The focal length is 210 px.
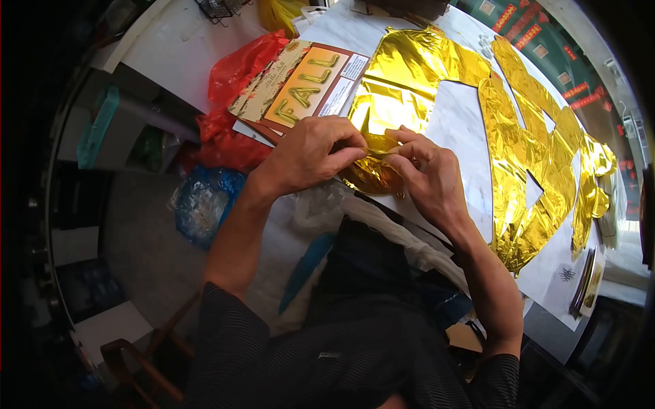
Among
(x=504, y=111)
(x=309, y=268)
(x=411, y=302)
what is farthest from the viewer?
(x=309, y=268)

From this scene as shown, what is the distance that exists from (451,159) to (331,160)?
0.459 feet

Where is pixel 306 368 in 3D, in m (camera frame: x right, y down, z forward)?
(-0.032, 0.174, 0.194)

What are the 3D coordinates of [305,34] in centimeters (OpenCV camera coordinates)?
(-5.8, -37.3, 30.4)

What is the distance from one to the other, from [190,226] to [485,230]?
3.208ft

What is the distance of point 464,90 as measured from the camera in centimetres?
28.1

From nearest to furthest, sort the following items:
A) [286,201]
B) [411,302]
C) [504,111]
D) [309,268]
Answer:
[504,111], [411,302], [309,268], [286,201]

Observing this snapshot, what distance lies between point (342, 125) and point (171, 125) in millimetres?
818

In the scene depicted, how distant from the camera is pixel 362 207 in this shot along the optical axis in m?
0.468

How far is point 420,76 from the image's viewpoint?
28.4 cm

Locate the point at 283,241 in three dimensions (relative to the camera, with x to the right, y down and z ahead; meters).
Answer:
(-0.236, 0.110, 0.945)

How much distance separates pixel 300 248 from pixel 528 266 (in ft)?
2.863

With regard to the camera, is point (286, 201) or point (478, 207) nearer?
point (478, 207)

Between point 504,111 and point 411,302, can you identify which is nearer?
point 504,111

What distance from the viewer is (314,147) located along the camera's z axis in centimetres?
21.0

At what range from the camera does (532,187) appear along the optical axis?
27.5cm

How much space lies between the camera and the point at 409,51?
0.284 metres

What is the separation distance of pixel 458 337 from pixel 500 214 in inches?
24.28

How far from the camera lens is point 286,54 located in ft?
0.960

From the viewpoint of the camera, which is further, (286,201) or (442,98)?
(286,201)

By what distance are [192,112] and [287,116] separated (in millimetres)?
757

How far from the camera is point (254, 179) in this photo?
0.228 metres

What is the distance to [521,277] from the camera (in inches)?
11.24
